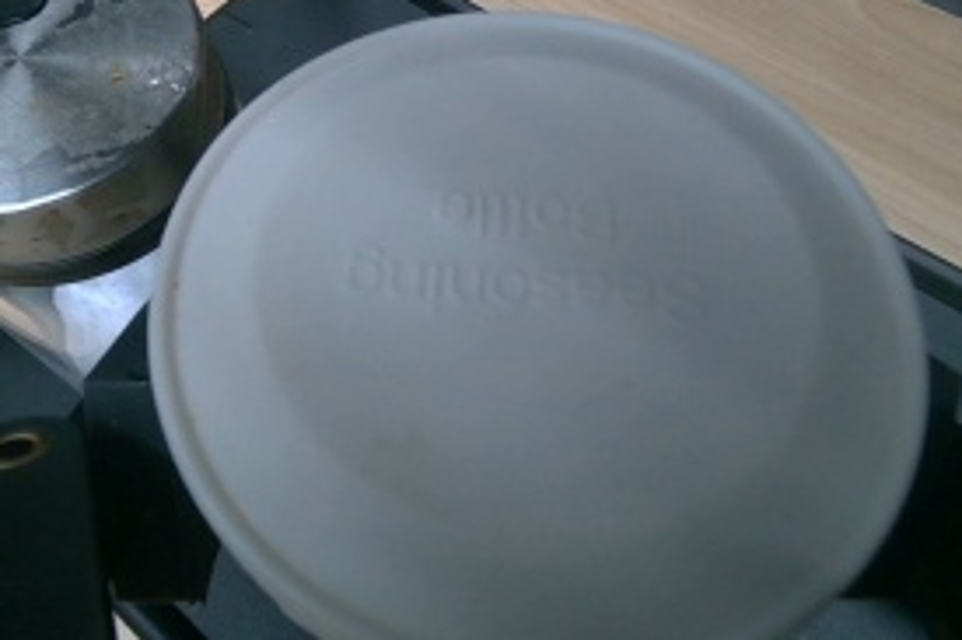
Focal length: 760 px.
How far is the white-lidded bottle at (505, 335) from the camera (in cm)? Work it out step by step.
Actual span: about 7.1 cm
Opposite edges: (152, 335), (921, 335)
Apparent span = 921 - 152 = 769 px
Distance from the camera = focal length * actual span / apparent span = 760 * 7.1 / 769 = 7.0 cm
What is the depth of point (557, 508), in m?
0.061
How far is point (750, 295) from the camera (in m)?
0.071
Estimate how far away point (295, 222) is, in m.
0.076
